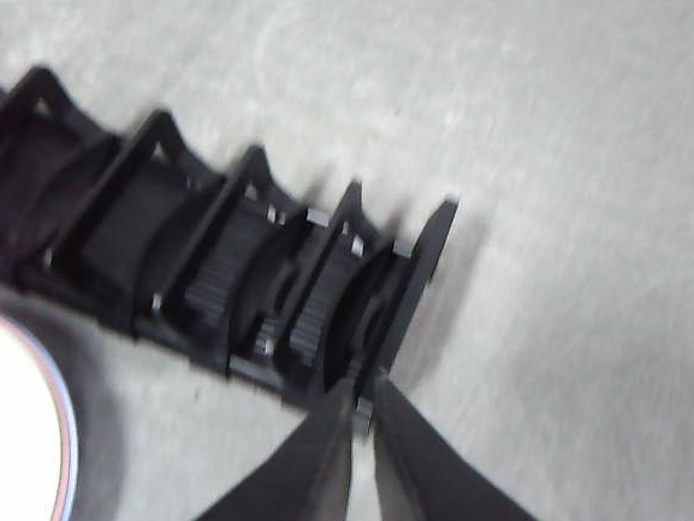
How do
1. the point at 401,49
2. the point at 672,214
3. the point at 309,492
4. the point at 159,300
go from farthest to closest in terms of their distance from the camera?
the point at 401,49 → the point at 672,214 → the point at 159,300 → the point at 309,492

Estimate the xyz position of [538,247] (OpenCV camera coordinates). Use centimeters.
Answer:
(12.3, -0.9, 34.7)

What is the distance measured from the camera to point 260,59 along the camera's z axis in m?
0.41

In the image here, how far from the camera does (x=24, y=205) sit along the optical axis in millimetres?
308

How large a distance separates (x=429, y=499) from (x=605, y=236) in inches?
12.67

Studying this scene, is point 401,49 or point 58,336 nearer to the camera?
point 58,336

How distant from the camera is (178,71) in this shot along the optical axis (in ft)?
1.33

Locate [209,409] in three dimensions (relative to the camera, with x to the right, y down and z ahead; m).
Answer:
(-0.076, 0.082, 0.301)

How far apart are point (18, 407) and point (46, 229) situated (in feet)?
0.32

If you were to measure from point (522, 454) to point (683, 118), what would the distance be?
0.911 ft

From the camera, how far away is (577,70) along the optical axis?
0.41 metres

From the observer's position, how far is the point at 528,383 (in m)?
0.31

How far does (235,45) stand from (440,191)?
197 millimetres

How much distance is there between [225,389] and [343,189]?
0.15m

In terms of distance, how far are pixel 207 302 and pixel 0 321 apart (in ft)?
0.34

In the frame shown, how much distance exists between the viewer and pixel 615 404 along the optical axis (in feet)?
0.99

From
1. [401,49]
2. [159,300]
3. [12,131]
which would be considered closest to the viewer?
[159,300]

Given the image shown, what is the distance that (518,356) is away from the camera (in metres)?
0.32

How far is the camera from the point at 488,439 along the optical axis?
0.968ft

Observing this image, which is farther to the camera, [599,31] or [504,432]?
[599,31]

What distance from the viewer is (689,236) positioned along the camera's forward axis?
351 mm

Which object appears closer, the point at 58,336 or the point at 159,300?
the point at 159,300

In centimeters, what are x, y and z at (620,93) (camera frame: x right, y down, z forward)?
(20.4, -12.5, 40.3)
